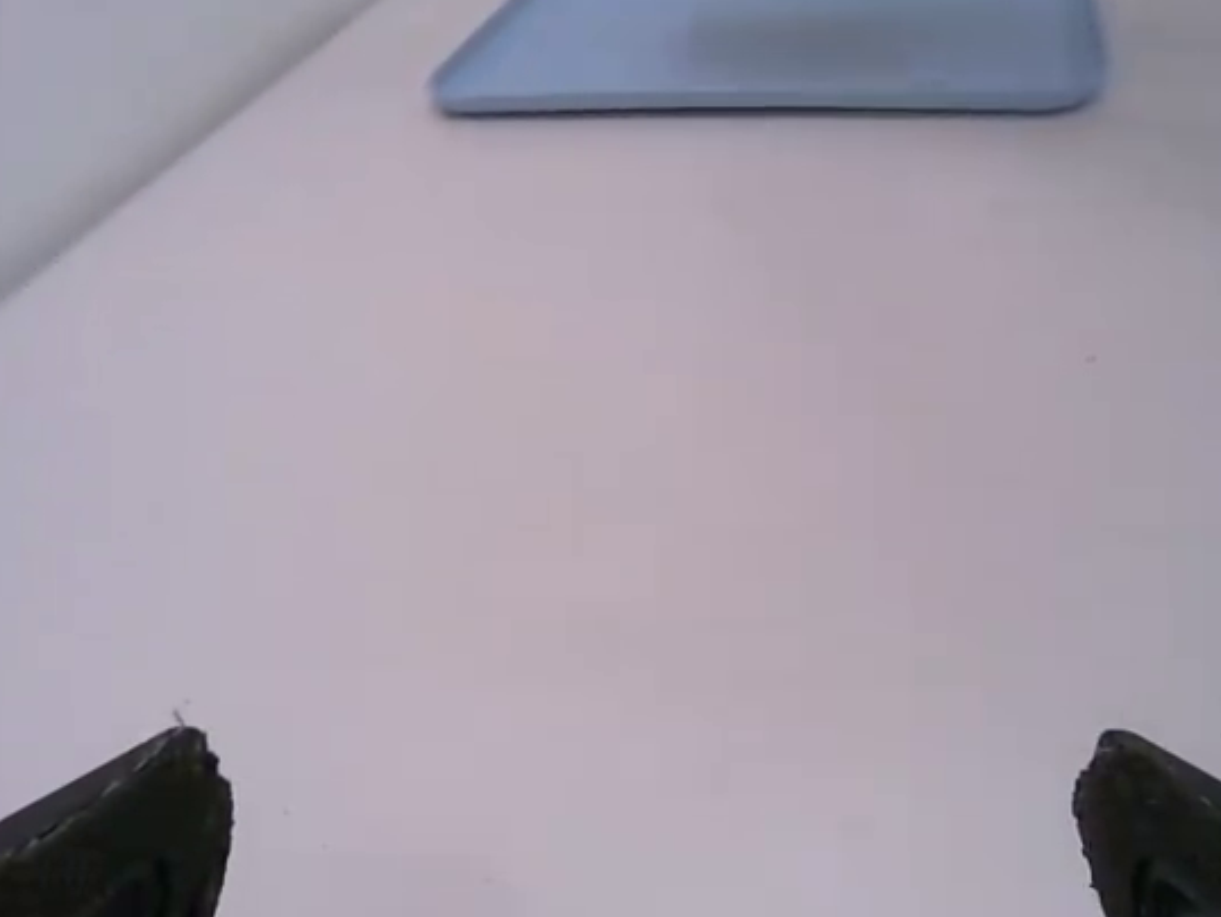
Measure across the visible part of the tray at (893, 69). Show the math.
Real span: about 38.7 cm
Edges: (495, 13), (1094, 8)
Span in the image = sqrt((1094 - 495)^2 + (13 - 8)^2) = 599 px
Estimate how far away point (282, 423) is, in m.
0.34
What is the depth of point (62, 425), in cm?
35.5
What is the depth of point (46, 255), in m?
0.48
